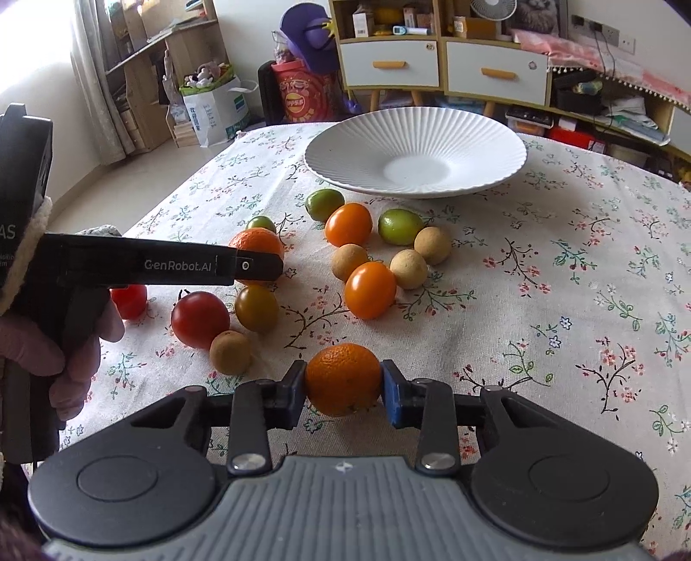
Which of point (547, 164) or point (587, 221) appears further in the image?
point (547, 164)

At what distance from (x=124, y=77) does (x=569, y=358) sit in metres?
2.48

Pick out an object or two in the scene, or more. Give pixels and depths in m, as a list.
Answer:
- floral cloth [561,302]: 0.181 m
- small orange [343,379]: 0.121 m
- red tomato [200,318]: 0.186 m

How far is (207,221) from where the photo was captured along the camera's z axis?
311mm

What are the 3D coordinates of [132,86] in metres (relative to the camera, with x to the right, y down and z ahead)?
(-1.340, -1.317, 1.397)

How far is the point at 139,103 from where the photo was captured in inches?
59.04

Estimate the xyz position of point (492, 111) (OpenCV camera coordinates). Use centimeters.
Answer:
(55.2, -66.9, 94.8)

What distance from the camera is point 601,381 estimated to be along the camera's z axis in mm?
140

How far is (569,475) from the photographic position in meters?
0.04

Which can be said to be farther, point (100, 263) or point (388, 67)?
point (388, 67)

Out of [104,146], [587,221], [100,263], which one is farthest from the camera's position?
[104,146]

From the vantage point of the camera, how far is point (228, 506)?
0.04 m

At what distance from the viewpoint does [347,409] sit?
123mm

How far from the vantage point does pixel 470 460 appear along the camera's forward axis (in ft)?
0.42

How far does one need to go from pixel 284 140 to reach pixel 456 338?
384 mm

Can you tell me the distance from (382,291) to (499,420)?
123mm

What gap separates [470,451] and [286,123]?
1504 millimetres

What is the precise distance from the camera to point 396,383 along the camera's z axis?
0.10 m
